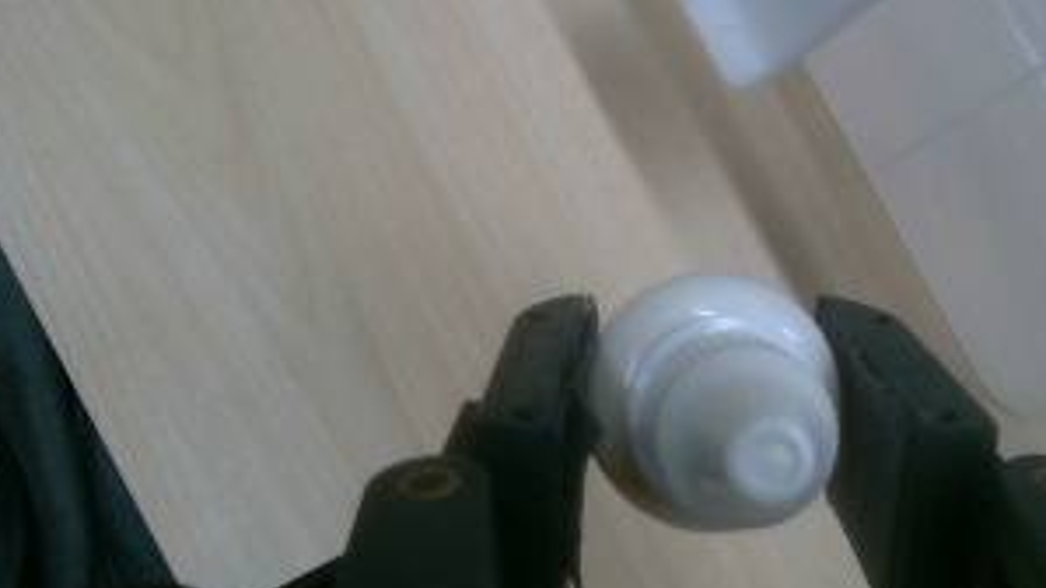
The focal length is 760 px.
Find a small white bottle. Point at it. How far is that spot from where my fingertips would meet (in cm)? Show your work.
Where the fingertips would meet: pixel (688, 348), depth ≈ 11.2 cm
Small white bottle: pixel (715, 365), depth ≈ 7.8 cm
Forward = object depth - fingertip depth = 7.8 - 11.2 = -3.4 cm
Right of the fingertips ≈ 0.0 cm
Down from the fingertips ≈ 0.0 cm
Straight-line distance = sqrt(forward^2 + right^2 + down^2) = sqrt((-3.4)^2 + 0.0^2 + 0.0^2) = 3.4 cm
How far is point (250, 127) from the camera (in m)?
0.205
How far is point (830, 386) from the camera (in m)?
0.090
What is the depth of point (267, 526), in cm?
20.1
